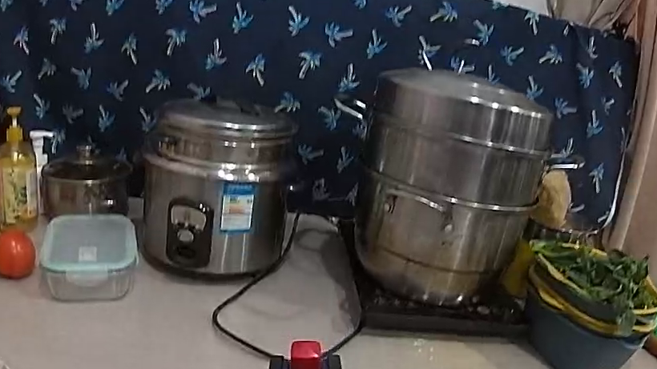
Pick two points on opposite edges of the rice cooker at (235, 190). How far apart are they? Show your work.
True size ≈ 22.3 cm
Endpoints: (144, 184), (285, 194)
Size in pixels = √((285 − 144)² + (194 − 184)²) = 141 px
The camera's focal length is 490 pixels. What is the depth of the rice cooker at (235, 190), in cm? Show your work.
Depth = focal length × true size ÷ size in pixels = 490 × 22.3 ÷ 141 = 77.5 cm
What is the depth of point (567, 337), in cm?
63.6
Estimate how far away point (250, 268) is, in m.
0.78
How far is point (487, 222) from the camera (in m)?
0.65
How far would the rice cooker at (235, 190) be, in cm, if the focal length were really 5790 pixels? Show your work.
Depth = focal length × true size ÷ size in pixels = 5790 × 22.3 ÷ 141 = 915.7 cm
